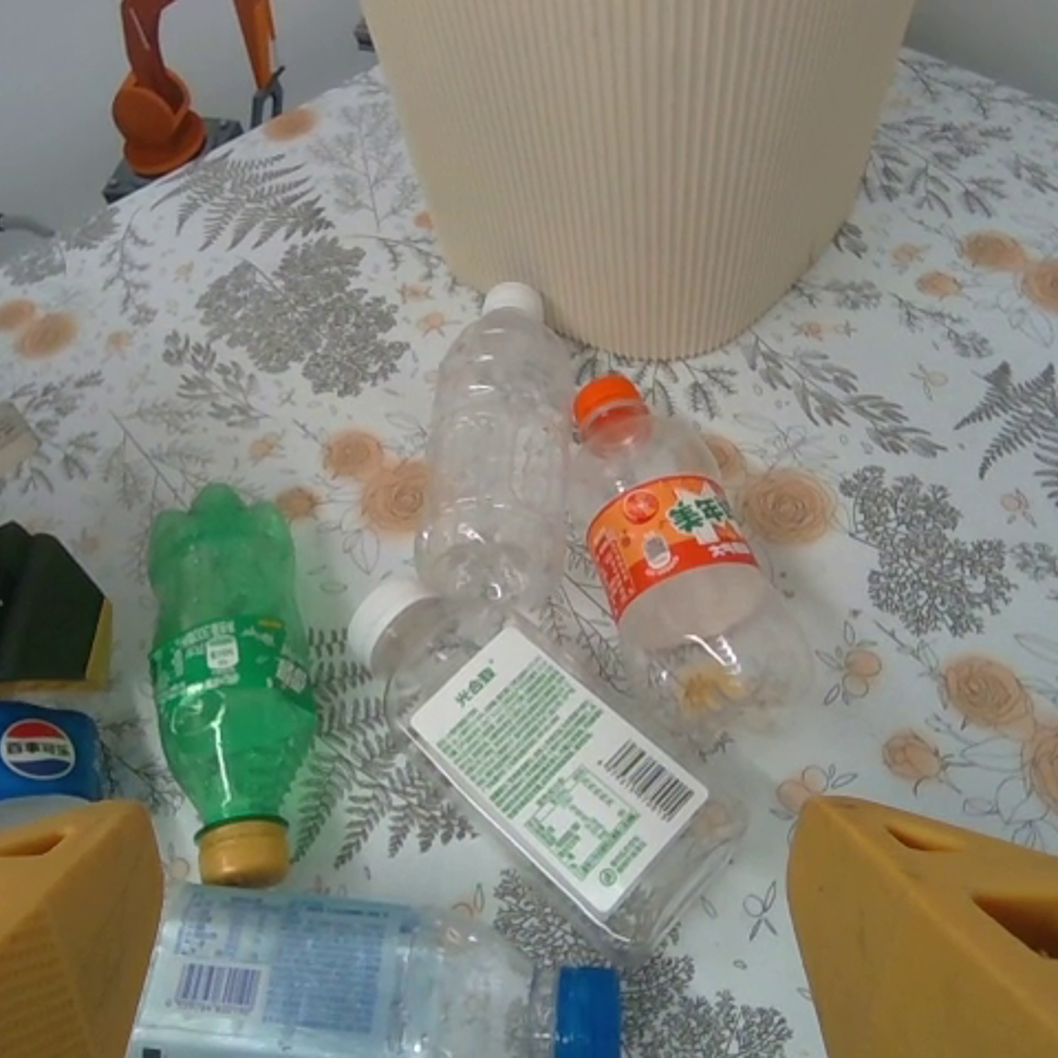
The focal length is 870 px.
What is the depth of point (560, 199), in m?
0.38
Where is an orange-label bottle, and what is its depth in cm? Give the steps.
Position in the image: (671, 527)
Edge pixels: (598, 564), (731, 511)
Apparent span = sqrt((731 - 598)**2 + (564 - 511)**2) = 143 px
True span ~ 5.3 cm
Distance = focal length * true span / apparent span = 870 * 5.3 / 143 = 32.2 cm
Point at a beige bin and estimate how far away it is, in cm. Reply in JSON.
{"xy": [651, 159], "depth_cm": 34.2}
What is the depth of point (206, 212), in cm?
58.7
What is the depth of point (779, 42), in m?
0.30
